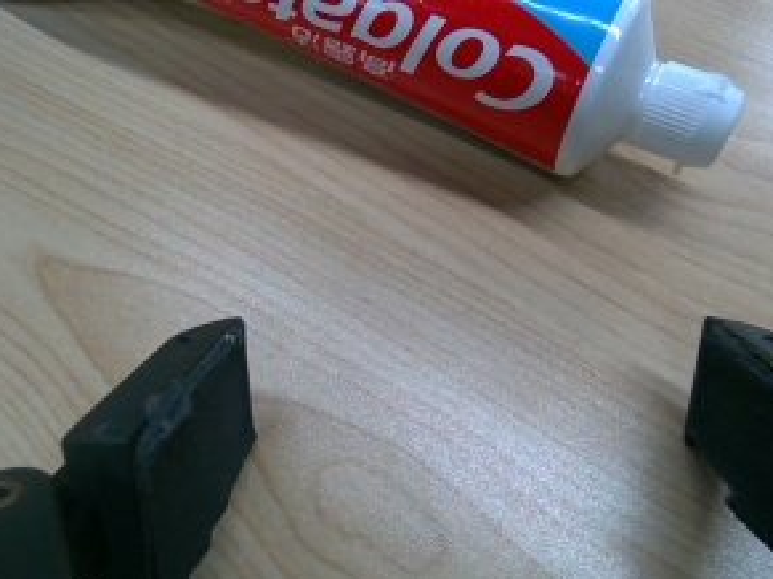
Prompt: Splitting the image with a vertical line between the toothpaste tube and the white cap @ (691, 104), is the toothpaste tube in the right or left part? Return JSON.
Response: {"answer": "left"}

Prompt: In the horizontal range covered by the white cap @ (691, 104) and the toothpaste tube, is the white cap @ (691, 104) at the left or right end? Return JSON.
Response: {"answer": "right"}

